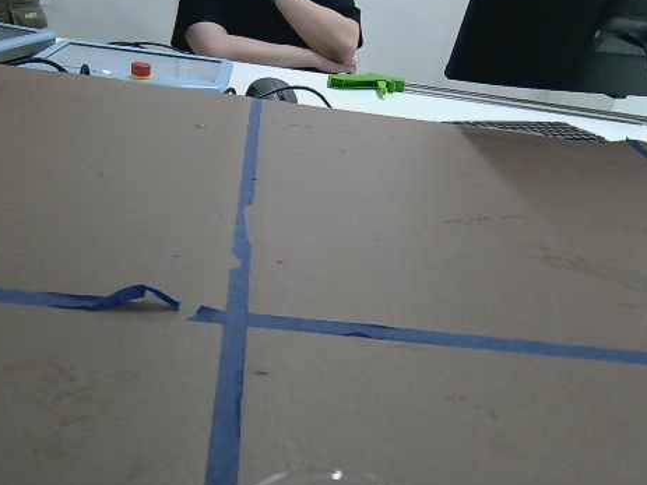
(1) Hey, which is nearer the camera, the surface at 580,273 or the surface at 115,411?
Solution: the surface at 115,411
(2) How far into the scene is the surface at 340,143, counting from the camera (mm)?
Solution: 556mm
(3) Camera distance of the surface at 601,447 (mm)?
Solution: 255mm
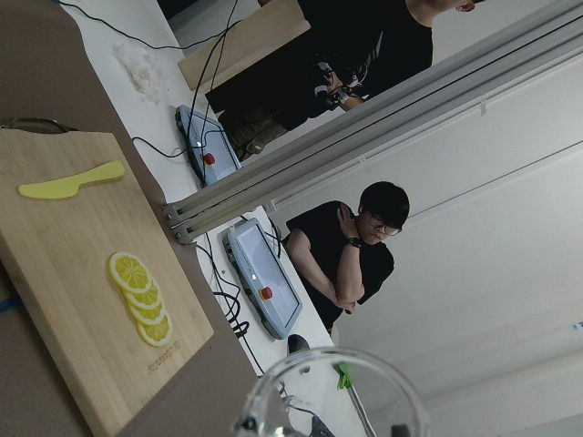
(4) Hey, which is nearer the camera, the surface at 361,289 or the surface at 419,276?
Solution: the surface at 361,289
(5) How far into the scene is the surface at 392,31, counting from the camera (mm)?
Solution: 1489mm
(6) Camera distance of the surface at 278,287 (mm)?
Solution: 1132mm
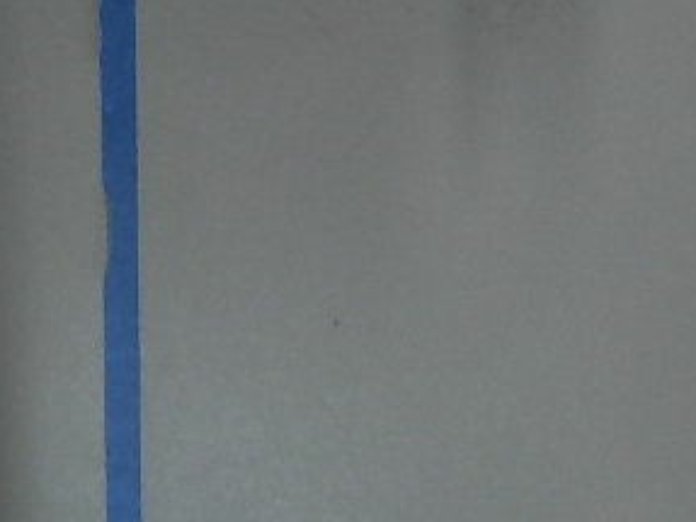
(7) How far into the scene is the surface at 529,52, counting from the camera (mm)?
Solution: 311mm
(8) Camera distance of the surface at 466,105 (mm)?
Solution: 312mm
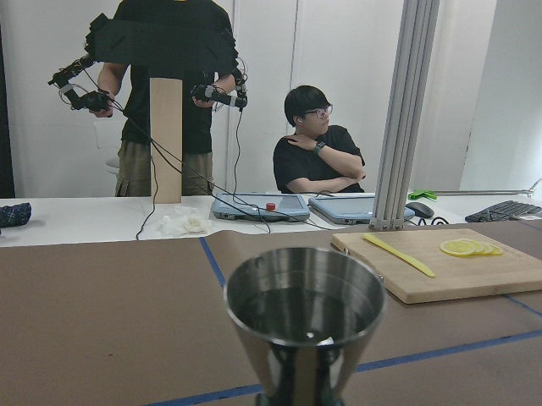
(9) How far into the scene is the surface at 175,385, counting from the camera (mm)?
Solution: 364mm
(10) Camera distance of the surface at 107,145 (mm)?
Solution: 2159mm
